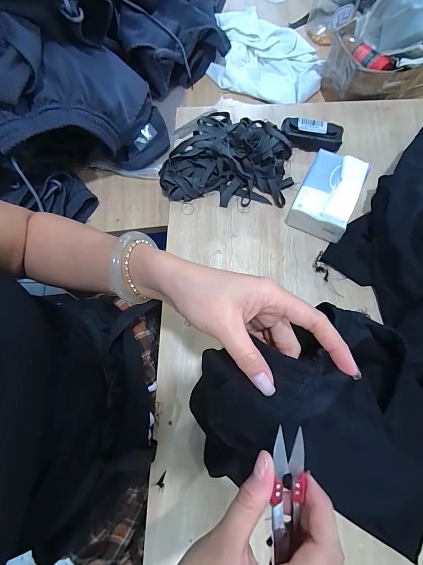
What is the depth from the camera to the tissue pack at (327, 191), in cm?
47.3
